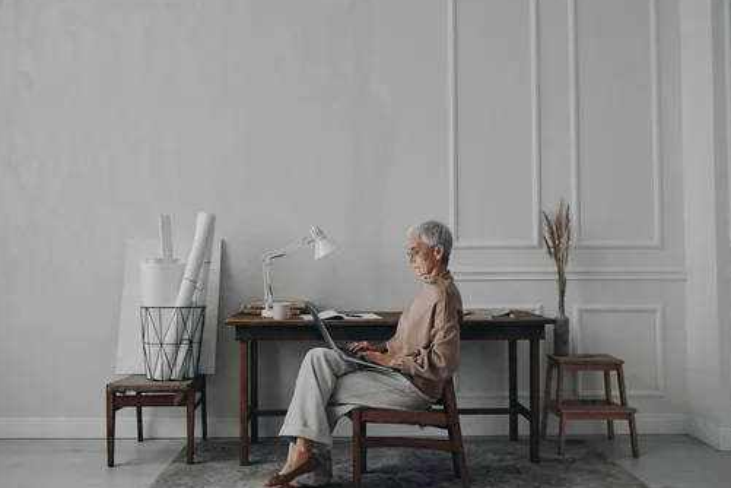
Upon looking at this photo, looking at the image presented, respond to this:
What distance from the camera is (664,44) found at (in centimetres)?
460

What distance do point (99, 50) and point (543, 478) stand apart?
3.83m

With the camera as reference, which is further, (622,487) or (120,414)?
(120,414)

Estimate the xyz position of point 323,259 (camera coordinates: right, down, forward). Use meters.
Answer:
(-0.28, 0.10, 4.45)

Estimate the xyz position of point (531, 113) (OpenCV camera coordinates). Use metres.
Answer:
(1.12, -0.88, 4.53)

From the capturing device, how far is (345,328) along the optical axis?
3854 mm

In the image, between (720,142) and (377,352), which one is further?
(720,142)

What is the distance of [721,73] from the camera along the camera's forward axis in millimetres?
4267

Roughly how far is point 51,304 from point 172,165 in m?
1.23

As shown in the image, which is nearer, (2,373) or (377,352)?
(377,352)

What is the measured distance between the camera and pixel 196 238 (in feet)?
13.1

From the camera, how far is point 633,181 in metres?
4.57

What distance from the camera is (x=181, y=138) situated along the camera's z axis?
14.5 feet

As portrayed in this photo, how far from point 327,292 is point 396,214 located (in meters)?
0.70

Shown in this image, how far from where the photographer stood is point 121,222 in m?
4.39

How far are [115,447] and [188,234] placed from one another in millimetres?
1421

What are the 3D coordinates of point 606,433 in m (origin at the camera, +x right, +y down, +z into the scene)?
(1.60, 1.25, 4.51)

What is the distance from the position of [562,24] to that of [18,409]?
4469 mm

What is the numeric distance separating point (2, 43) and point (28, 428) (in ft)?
8.47

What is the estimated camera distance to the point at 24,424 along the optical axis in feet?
14.2

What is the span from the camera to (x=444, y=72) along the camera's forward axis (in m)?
4.52
